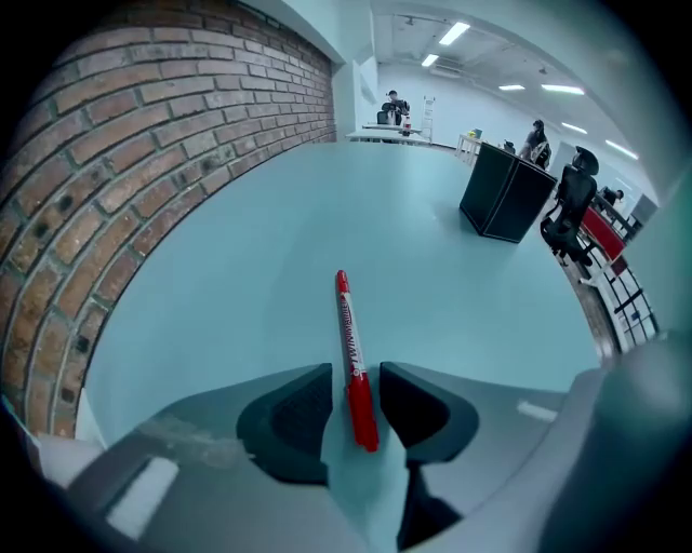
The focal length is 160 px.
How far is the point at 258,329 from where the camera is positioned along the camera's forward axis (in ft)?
0.42

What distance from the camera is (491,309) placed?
0.14 m

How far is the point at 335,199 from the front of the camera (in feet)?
0.87

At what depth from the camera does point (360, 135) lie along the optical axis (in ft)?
3.24

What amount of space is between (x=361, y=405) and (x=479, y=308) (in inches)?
5.52

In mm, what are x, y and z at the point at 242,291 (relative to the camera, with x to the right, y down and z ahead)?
(-113, 11, 154)

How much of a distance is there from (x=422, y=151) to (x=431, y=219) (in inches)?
24.21

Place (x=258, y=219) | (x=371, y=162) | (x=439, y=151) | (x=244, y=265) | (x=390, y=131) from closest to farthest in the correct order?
(x=244, y=265)
(x=258, y=219)
(x=371, y=162)
(x=439, y=151)
(x=390, y=131)

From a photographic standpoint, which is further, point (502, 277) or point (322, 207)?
point (322, 207)

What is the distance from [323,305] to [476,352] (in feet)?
0.46

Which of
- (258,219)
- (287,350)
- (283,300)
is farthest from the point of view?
(258,219)

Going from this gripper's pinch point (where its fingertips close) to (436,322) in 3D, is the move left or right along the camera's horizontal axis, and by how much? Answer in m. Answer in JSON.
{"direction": "right", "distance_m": 0.067}

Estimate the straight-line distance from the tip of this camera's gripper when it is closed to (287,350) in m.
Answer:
0.06

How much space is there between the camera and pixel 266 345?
122mm

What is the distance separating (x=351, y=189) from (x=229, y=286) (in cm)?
26.4

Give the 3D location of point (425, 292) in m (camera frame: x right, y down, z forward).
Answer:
(0.073, 0.011, 0.150)

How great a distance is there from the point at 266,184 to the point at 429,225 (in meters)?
0.38

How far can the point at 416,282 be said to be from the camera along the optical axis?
157mm

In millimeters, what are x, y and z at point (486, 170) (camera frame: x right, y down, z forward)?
(193, -157, 165)

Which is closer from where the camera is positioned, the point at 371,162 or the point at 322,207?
the point at 322,207

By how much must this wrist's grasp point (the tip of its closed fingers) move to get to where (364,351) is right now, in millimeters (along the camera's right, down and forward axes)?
(3, 1, 10)

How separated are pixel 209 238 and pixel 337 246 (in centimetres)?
22.4

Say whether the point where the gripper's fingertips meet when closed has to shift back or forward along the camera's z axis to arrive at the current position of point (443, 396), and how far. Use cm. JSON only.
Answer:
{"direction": "back", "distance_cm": 5.9}

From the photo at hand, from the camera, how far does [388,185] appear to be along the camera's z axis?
30.3 cm

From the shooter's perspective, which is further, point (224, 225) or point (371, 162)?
point (371, 162)

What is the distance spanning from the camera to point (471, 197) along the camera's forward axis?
0.689 ft

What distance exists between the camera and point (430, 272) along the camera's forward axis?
16.4cm
